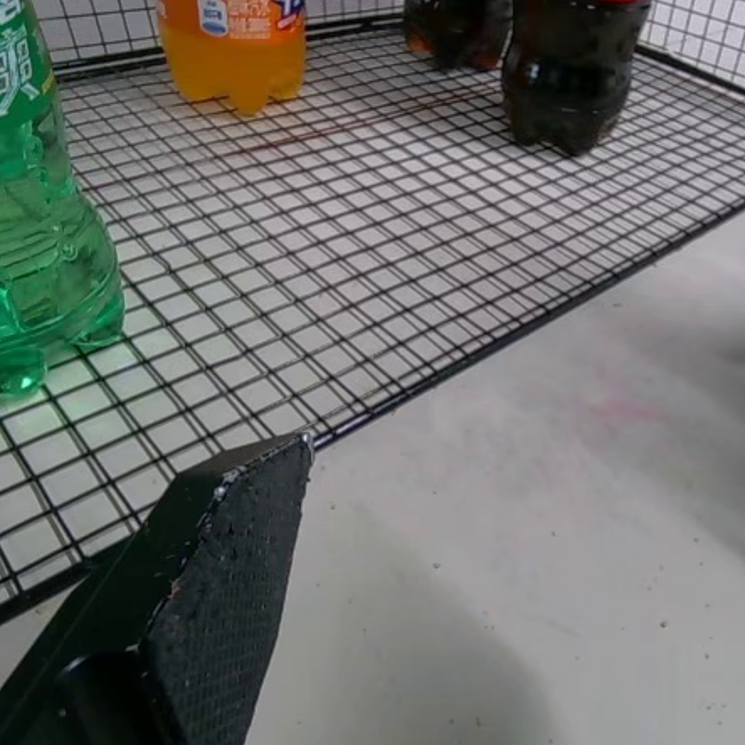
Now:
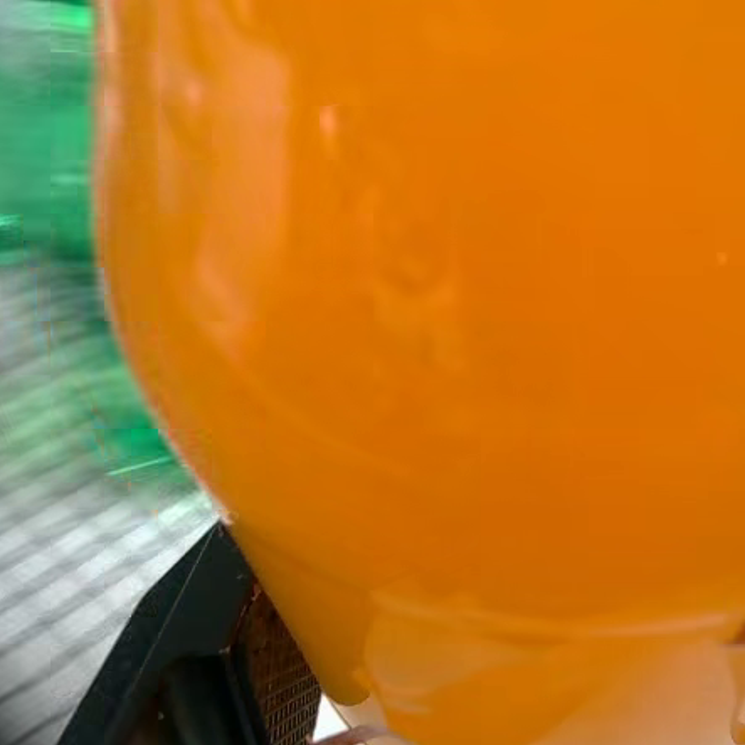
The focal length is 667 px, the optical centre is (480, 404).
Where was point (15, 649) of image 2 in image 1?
out of view
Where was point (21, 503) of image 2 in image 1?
out of view
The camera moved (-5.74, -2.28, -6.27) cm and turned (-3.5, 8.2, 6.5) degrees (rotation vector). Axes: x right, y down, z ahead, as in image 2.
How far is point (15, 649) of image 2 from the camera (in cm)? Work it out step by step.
In image 1: out of view, so can't triangulate
Depth by eye ≈ 18.5 cm
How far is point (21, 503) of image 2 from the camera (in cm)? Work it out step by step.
In image 1: out of view, so can't triangulate
Depth by eye ≈ 21.4 cm
